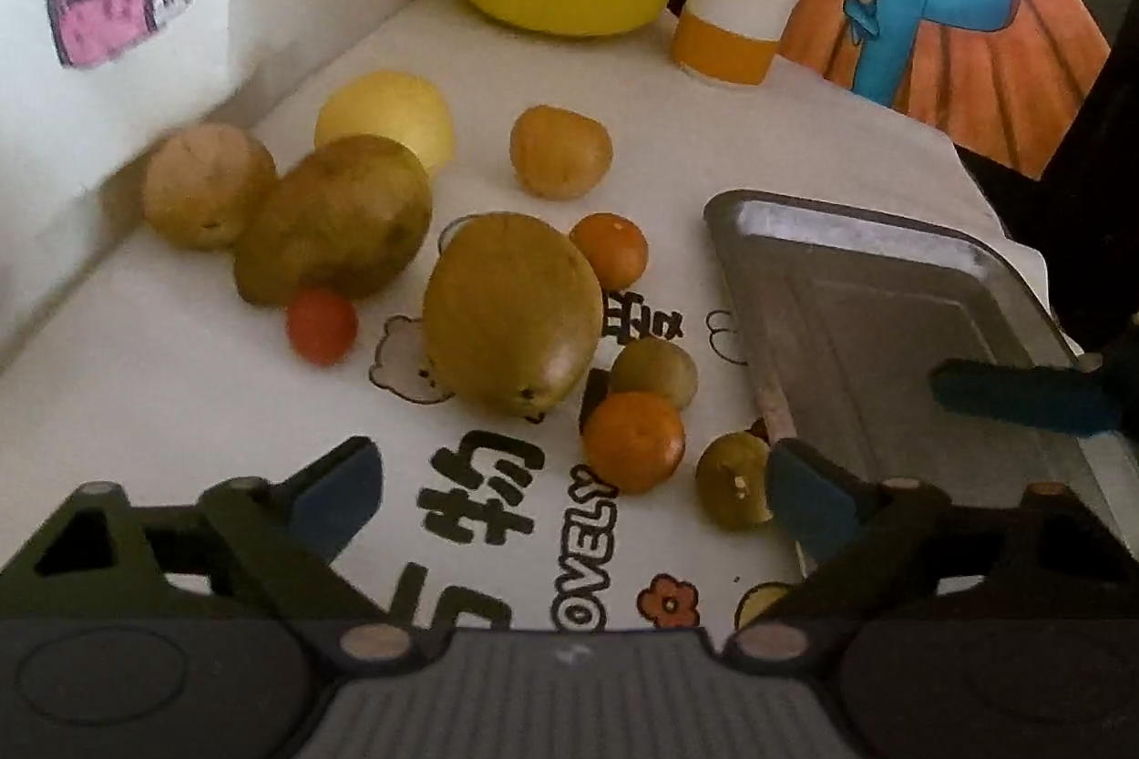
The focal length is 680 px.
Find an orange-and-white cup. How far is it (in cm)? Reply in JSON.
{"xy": [738, 18], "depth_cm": 44.9}
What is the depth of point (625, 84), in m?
0.440
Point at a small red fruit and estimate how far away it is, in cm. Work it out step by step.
Pixel: (322, 324)
Edges: (321, 288), (321, 367)
Size in pixels = 367 − 288 = 79 px
True size ≈ 2.5 cm
Depth = focal length × true size ÷ size in pixels = 680 × 2.5 ÷ 79 = 21.5 cm
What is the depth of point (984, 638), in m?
0.052
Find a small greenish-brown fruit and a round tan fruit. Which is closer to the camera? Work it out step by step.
Small greenish-brown fruit: at (654, 372), depth ≈ 21.3 cm
Round tan fruit: at (560, 152), depth ≈ 29.2 cm
Compare the depths: 21.3 < 29.2
Answer: small greenish-brown fruit
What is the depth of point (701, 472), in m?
0.195
